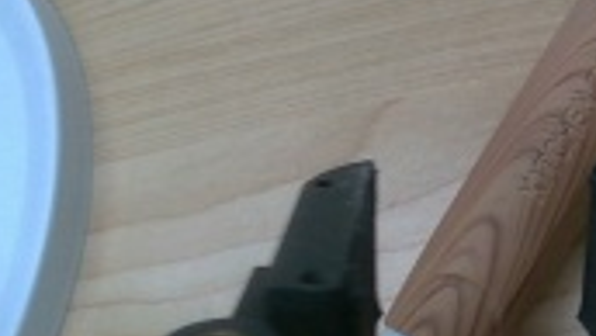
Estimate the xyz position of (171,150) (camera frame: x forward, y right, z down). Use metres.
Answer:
(0.205, -0.031, -0.004)

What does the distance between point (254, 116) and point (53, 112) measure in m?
0.056

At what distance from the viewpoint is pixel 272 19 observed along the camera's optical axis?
20.3 cm

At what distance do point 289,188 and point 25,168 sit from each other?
7.5 cm

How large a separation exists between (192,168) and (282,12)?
4.7cm

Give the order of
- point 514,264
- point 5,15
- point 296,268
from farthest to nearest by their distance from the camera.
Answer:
point 5,15 > point 514,264 > point 296,268

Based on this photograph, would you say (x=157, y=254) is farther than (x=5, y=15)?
No

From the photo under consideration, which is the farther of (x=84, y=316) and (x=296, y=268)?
(x=84, y=316)

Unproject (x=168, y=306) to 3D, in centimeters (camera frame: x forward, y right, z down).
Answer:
(19.0, -3.0, 3.4)

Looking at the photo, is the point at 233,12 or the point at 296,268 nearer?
the point at 296,268

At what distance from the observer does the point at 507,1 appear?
0.170 metres

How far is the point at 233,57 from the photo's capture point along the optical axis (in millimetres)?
205

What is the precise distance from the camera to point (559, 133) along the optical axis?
0.411 ft

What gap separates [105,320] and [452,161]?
97 millimetres

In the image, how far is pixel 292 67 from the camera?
194 mm

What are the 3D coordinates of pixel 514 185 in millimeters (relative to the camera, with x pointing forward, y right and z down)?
(125, 37, 3)

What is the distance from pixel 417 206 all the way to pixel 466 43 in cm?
4.0

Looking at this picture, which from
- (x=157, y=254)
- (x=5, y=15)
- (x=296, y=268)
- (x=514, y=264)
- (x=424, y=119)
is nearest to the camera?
(x=296, y=268)

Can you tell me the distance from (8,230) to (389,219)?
0.103 m

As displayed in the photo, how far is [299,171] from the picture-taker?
7.22 inches

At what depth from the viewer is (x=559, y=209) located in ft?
0.402

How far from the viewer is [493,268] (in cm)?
12.4

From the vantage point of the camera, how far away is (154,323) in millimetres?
190
